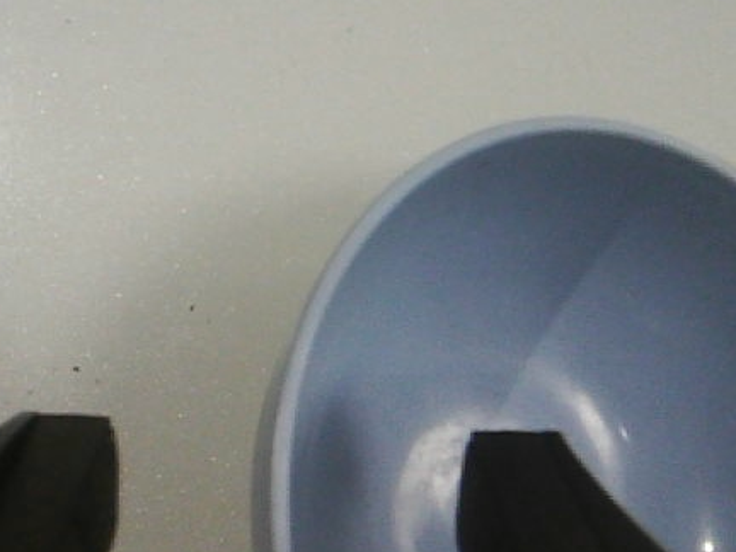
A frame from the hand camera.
Please compare the point at (280, 268) and the point at (494, 237) and say which is nearer to the camera. The point at (494, 237) is closer to the camera.
From where the camera is, is the point at (118, 106) the more distant one compared to the point at (539, 464)? Yes or no? yes
For the log: distance between the point at (494, 237) and the point at (80, 253), in m? About 0.107 m, straight-line.
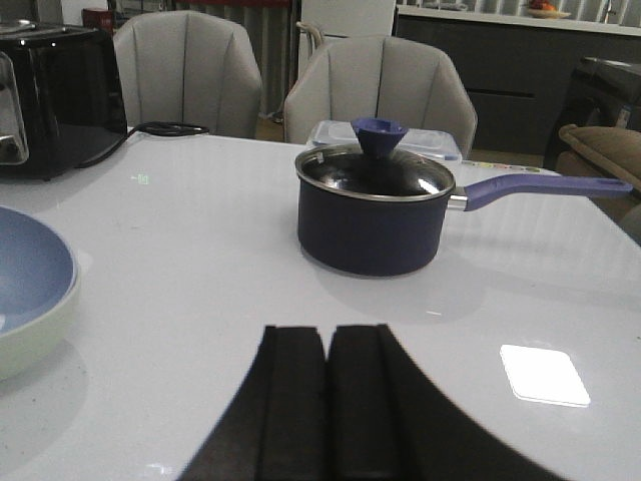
Please compare the point at (344, 158) and the point at (601, 362) and say which is nearer to the camera. The point at (601, 362) is closer to the camera.
From where the camera is, is the point at (355, 43) the more distant one compared to the point at (496, 377)? Yes or no? yes
For the log: distance between the point at (343, 182) and the point at (355, 43), in m? About 0.938 m, straight-line.
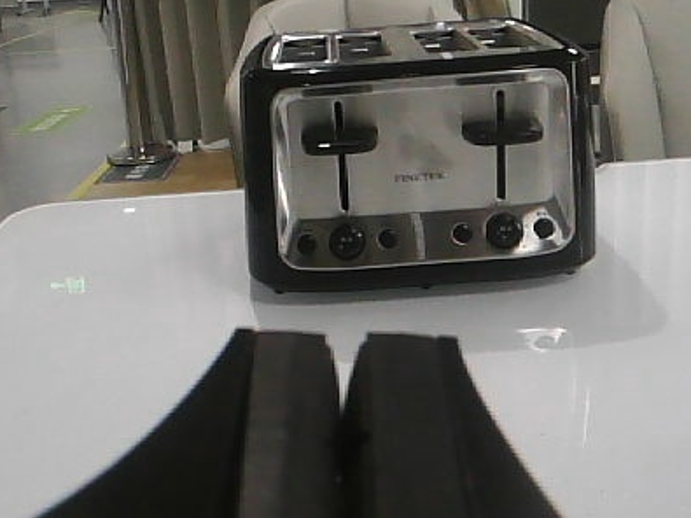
Please compare the point at (620, 370) and the point at (469, 233) and say which is nearer to the camera. The point at (620, 370) is closer to the camera.
From where the camera is, is the point at (30, 350) the more distant one compared to the point at (417, 492)? Yes or no? yes
For the log: distance between the point at (366, 291) and the point at (272, 308), in m? About 0.074 m, straight-line.
